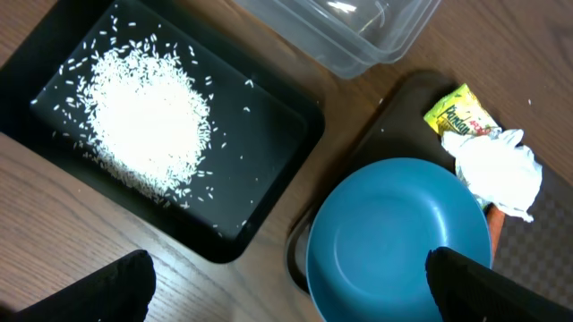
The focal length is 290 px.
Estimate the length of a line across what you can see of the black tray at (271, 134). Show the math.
Actual span ~ 28.4 cm
Opposite edges: (34, 30), (280, 194)
Span in pixels = sqrt((280 - 34)**2 + (194 - 30)**2) = 296 px
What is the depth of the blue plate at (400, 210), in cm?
30.9
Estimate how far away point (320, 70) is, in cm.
33.9
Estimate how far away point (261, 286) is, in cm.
32.2
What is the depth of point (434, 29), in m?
0.362
